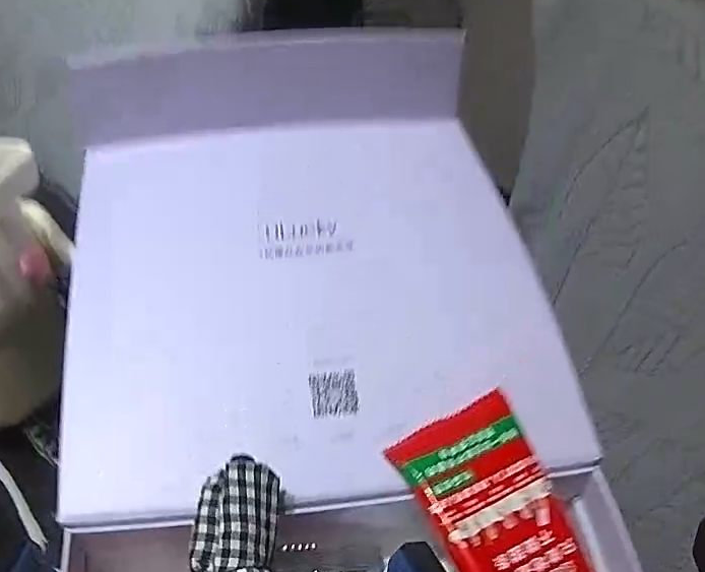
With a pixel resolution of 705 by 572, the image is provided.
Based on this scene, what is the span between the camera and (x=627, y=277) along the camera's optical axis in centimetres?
42.7

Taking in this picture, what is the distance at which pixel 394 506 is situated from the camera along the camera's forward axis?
9.02 inches

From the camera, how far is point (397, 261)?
0.297m

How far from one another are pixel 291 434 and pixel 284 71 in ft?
0.665

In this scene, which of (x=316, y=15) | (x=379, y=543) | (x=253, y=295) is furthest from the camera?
(x=316, y=15)

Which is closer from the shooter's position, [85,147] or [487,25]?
[85,147]

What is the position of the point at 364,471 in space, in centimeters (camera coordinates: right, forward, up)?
(0.6, 23.0, -7.0)

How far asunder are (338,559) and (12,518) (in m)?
0.168

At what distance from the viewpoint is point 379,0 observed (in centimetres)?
178.1

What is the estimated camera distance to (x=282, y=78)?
0.336 m

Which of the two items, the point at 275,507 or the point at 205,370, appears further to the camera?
the point at 205,370

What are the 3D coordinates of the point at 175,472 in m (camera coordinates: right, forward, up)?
(-0.066, 0.221, -0.071)

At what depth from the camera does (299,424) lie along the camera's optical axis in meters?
0.239

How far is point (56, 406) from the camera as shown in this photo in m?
0.315

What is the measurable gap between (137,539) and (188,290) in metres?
0.113

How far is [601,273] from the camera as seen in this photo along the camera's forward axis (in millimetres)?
436

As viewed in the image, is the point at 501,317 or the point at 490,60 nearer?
the point at 501,317

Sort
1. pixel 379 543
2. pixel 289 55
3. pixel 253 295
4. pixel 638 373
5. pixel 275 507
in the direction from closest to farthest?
pixel 275 507 < pixel 379 543 < pixel 253 295 < pixel 289 55 < pixel 638 373

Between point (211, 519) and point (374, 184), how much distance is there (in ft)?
0.645

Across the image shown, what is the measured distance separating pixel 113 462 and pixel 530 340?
7.38 inches

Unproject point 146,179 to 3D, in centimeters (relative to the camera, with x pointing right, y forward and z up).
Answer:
(-10.7, 31.9, 5.9)

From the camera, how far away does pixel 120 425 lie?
0.755ft

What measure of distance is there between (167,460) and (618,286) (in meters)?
0.346
